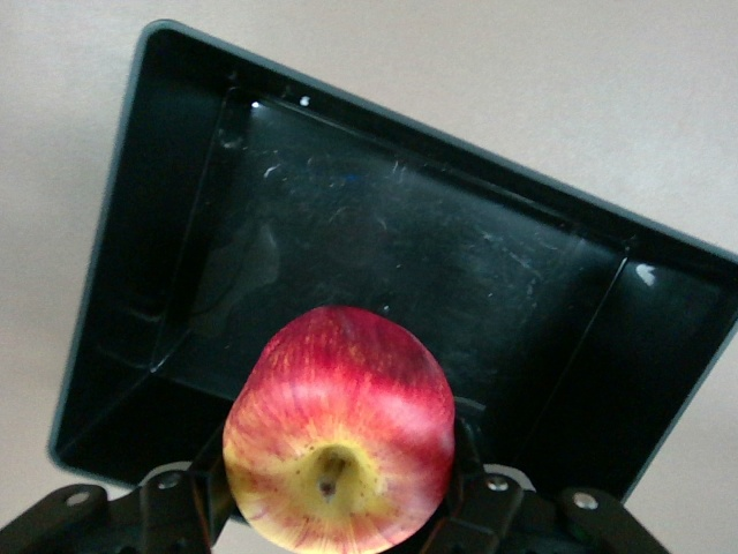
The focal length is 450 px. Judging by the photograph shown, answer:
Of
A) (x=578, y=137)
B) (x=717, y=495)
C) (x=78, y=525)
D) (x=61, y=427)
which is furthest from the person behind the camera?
(x=717, y=495)

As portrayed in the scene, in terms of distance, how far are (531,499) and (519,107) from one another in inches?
9.99

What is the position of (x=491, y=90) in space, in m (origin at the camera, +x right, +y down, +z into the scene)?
(0.078, -0.125, 0.290)

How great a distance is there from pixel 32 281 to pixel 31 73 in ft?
0.46

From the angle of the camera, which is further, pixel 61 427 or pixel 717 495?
pixel 717 495

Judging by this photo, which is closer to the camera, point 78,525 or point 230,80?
point 78,525

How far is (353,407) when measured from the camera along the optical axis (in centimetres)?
11.3

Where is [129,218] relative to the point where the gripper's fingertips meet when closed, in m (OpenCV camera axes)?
(-0.116, -0.095, 0.067)

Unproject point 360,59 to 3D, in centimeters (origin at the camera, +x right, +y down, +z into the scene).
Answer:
(-0.8, -14.2, 28.4)

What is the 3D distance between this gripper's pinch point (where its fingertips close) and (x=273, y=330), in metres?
0.18

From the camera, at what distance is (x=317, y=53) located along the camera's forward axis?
283 mm

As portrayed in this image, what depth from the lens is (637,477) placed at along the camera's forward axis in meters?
0.26

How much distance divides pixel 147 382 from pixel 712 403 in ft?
1.44

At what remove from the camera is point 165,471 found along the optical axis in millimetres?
118

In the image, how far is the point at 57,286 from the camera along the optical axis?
1.061 ft

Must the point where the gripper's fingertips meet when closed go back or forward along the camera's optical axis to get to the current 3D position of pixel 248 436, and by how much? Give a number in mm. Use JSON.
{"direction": "back", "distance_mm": 47}

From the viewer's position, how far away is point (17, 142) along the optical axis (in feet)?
0.97

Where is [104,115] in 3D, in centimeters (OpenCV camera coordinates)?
(-17.7, -10.9, 29.2)

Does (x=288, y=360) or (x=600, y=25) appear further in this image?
(x=600, y=25)

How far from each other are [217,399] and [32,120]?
228mm

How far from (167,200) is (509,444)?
30.9 cm

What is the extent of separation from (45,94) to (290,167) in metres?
0.16

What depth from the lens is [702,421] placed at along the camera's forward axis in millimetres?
360

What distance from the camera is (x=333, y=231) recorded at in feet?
1.02

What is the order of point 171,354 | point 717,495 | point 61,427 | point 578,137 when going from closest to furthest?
point 61,427
point 578,137
point 171,354
point 717,495

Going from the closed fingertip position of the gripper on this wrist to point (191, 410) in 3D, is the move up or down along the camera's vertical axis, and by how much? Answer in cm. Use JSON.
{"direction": "down", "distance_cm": 3.0}

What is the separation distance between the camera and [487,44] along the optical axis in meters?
0.28
